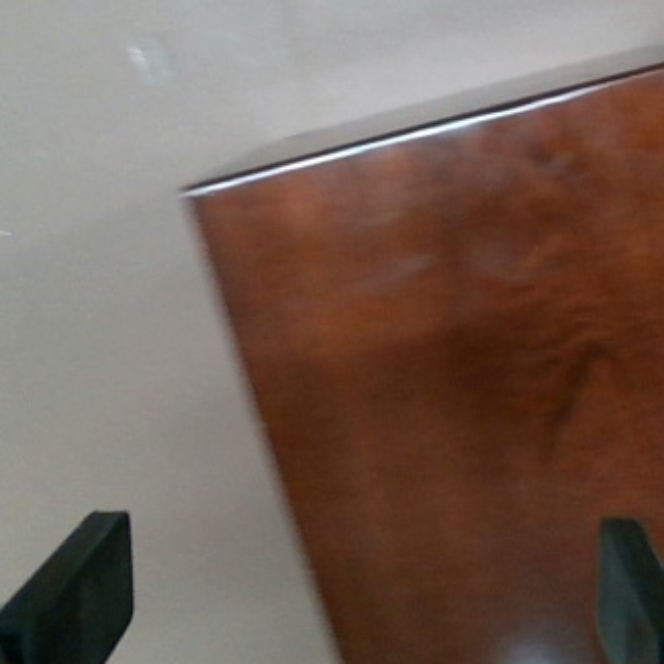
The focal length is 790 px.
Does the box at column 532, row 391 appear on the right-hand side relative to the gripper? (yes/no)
Yes
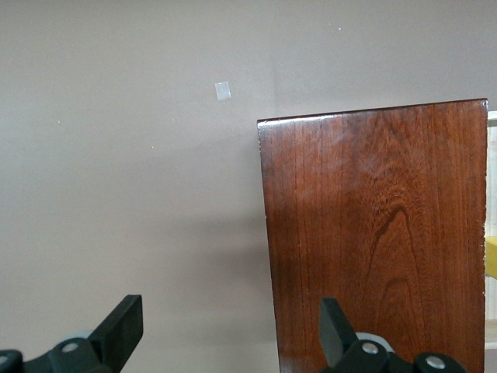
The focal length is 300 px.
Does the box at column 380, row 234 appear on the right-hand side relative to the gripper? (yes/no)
Yes
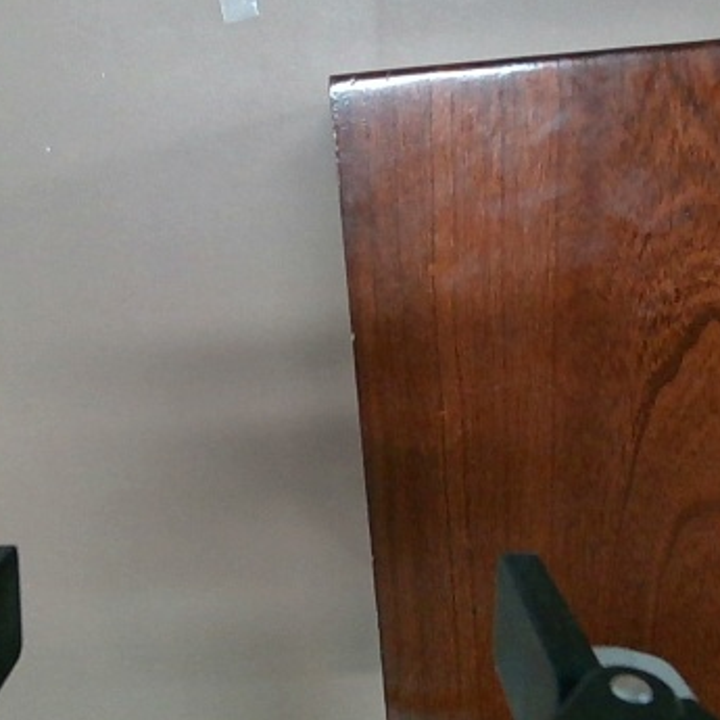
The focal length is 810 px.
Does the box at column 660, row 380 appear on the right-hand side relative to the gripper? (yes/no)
Yes
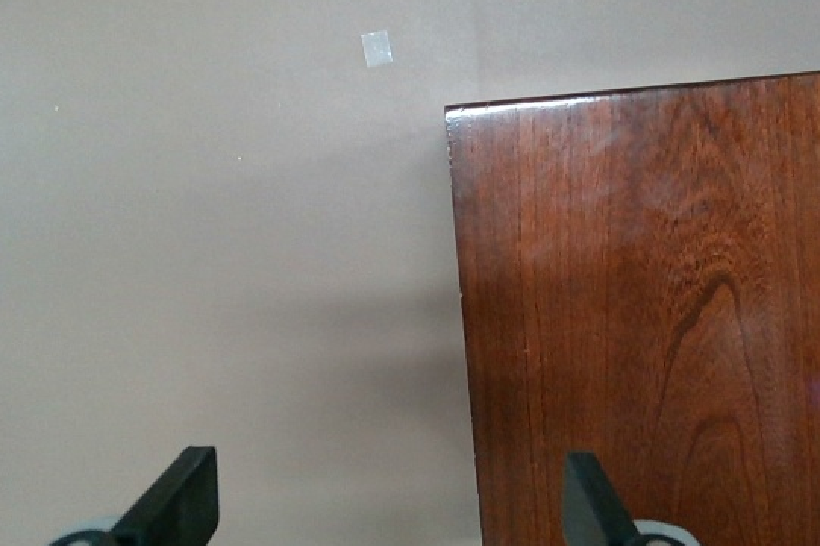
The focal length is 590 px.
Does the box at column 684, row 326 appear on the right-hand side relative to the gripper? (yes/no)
Yes
